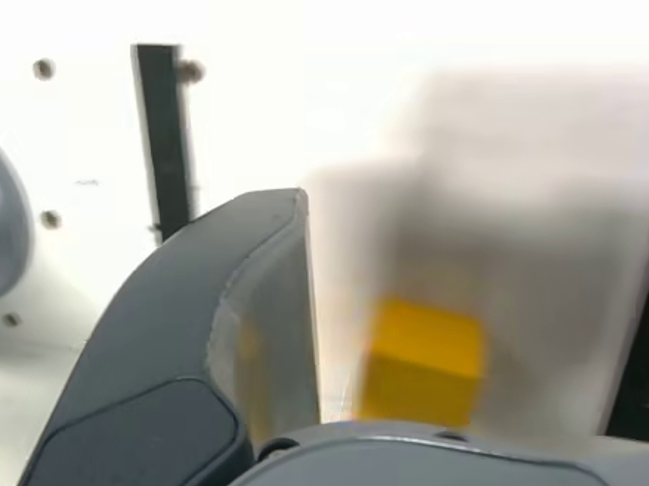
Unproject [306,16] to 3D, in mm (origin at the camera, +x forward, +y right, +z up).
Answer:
(196, -6, 77)

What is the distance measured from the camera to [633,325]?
21.7 cm

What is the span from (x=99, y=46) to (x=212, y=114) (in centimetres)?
5.0

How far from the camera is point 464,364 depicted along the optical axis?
0.203 metres

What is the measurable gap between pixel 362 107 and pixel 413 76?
0.066ft

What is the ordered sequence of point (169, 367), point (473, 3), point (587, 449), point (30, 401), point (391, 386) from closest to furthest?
point (169, 367) → point (473, 3) → point (391, 386) → point (587, 449) → point (30, 401)

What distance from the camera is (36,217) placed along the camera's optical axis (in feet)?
0.842

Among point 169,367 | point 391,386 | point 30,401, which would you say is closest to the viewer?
point 169,367

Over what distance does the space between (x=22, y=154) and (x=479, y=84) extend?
0.622 feet

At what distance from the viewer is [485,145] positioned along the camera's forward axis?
0.660ft

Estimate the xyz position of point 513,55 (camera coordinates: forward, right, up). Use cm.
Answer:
(18.8, 6.1, 6.0)

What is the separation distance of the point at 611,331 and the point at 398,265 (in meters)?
0.083

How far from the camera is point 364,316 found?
0.241 meters

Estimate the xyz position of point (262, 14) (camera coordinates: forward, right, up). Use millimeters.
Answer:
(199, -22, 79)

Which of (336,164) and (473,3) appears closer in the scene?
(473,3)

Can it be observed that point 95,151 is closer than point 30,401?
Yes

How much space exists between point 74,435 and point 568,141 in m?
0.178

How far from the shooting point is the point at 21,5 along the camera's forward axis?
21.6 cm

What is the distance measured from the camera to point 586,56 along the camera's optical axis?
18.3cm

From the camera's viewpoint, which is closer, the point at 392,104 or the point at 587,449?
the point at 392,104

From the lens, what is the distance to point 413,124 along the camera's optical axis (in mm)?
204

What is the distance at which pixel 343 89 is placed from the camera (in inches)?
8.01

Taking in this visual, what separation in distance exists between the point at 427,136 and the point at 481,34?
1.45 inches
